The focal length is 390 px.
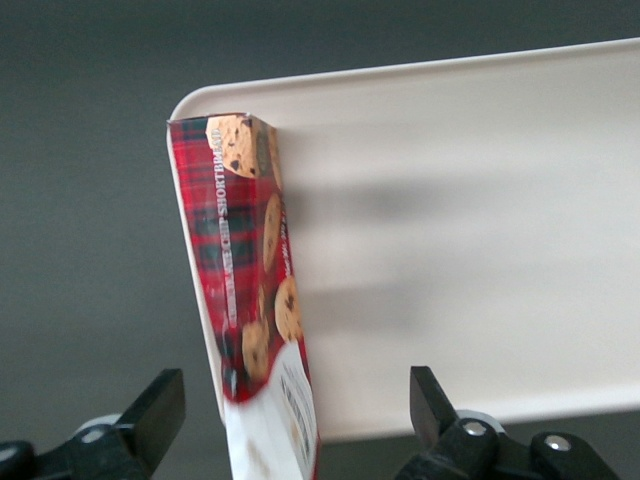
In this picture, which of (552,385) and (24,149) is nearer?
(24,149)

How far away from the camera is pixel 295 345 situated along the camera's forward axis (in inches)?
11.03

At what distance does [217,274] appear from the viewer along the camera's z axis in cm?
19.1

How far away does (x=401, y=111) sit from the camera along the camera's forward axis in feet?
0.874

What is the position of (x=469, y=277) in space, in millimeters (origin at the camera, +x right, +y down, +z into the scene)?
(110, 24, 291)

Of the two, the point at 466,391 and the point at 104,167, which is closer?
the point at 104,167

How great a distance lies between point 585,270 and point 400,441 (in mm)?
199

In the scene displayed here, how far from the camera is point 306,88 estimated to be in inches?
10.36

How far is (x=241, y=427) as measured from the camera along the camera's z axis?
201 millimetres

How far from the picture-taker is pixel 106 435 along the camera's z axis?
10.3 cm

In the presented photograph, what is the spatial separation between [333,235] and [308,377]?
109mm

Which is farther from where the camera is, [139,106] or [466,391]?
[466,391]

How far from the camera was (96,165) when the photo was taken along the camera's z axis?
0.276m

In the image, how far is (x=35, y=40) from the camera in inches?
10.22

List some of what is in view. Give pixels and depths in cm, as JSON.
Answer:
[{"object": "tray", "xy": [470, 260], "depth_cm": 28.8}, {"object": "box", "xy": [251, 290], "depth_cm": 20.0}]

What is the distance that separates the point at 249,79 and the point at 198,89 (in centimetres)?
3.5

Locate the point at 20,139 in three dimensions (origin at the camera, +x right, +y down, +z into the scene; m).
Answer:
(-0.213, -0.075, 0.272)

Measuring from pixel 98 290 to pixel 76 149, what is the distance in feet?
0.344
